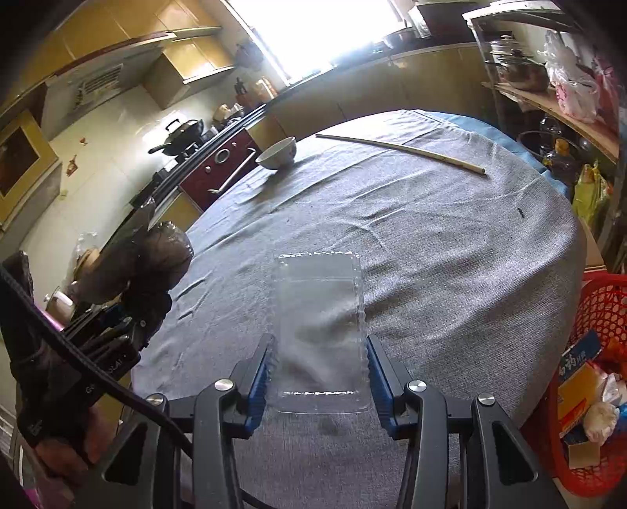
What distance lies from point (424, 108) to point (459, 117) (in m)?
1.05

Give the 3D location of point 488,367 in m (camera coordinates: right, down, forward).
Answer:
(0.116, 0.062, 0.124)

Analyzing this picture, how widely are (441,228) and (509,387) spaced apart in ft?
0.54

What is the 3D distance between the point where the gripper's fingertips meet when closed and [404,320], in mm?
89

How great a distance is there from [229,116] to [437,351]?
1.99 meters

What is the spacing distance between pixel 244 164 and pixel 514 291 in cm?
117.4

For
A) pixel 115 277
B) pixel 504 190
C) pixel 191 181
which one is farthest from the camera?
pixel 191 181

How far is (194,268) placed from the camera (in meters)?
0.47

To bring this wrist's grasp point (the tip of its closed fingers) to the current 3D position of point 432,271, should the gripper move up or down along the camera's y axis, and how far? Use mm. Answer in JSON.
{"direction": "up", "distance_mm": 41}

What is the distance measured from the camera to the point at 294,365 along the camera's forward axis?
0.10 m

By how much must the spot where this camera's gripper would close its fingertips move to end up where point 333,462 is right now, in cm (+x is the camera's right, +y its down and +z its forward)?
(1.1, 10.0, 0.8)

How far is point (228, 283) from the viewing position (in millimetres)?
356

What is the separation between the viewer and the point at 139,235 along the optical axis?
0.14 metres

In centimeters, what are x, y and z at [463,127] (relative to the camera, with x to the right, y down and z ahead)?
(26.5, -27.2, 31.6)

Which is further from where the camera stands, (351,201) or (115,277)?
(351,201)

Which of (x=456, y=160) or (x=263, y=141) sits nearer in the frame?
(x=456, y=160)

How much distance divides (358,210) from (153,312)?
263 mm

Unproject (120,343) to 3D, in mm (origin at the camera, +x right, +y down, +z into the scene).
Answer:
(-119, 41, 106)

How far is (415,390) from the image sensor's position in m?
0.07

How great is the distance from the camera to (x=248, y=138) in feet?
3.64

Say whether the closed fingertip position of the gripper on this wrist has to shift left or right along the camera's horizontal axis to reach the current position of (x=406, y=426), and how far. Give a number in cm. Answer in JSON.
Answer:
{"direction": "right", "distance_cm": 2.7}

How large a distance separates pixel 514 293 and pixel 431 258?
0.284 ft

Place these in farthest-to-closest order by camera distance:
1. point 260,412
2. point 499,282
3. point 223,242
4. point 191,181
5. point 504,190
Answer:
point 191,181
point 223,242
point 504,190
point 499,282
point 260,412

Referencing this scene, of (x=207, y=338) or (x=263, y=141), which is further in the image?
(x=263, y=141)

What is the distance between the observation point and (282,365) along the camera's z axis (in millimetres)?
97

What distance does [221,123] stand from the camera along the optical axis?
1.50 metres

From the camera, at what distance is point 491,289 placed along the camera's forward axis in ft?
0.50
